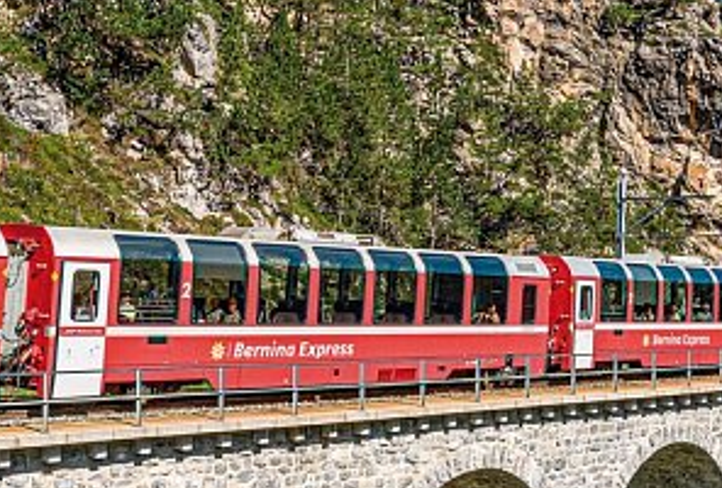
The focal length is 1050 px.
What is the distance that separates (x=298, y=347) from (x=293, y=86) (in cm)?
3071

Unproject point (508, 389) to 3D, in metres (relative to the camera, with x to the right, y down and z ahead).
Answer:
(3.58, 3.50, 25.11)

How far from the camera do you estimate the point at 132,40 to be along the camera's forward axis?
44.3 meters

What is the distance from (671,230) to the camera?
63468mm

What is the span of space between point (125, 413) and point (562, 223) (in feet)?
136

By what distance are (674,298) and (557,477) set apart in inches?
361

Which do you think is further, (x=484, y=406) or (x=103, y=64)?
(x=103, y=64)

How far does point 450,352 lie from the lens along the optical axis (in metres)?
23.8

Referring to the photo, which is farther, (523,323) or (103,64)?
(103,64)

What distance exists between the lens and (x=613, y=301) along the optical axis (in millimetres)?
27923

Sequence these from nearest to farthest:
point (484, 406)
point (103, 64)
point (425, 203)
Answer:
point (484, 406) < point (103, 64) < point (425, 203)

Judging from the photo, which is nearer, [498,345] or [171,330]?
[171,330]

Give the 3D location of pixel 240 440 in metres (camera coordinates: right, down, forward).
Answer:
(-1.95, 3.25, 17.77)

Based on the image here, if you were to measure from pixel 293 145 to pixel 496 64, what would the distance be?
22721 millimetres

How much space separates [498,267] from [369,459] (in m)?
7.19

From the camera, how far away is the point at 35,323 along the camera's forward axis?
18540mm

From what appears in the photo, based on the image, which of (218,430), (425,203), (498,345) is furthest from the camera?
(425,203)

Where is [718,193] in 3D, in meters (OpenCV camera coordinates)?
(23.65, -3.32, 67.42)

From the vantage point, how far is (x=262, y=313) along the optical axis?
20.4m

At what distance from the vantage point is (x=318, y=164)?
50.4 m

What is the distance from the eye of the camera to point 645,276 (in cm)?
2906

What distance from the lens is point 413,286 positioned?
23005 millimetres

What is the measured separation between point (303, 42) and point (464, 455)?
37645 millimetres
